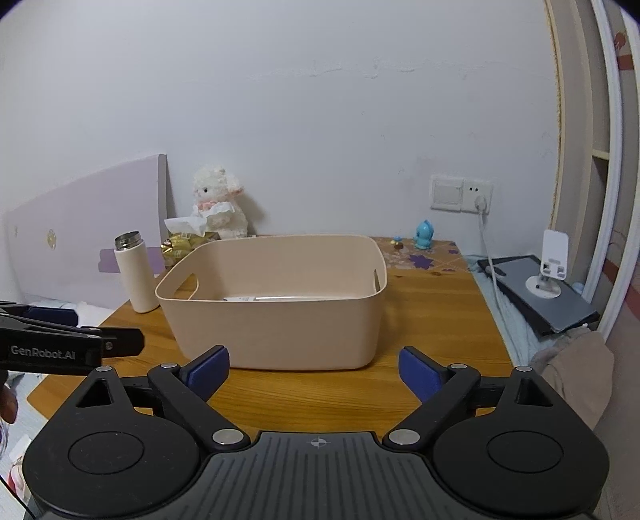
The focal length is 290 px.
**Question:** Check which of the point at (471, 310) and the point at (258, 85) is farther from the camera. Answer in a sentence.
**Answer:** Comparing the point at (471, 310) with the point at (258, 85), the object at greater depth is the point at (258, 85).

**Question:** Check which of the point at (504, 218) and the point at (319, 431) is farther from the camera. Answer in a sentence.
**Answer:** Comparing the point at (504, 218) with the point at (319, 431), the object at greater depth is the point at (504, 218).

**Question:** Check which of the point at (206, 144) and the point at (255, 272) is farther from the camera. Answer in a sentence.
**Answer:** Comparing the point at (206, 144) with the point at (255, 272), the object at greater depth is the point at (206, 144).

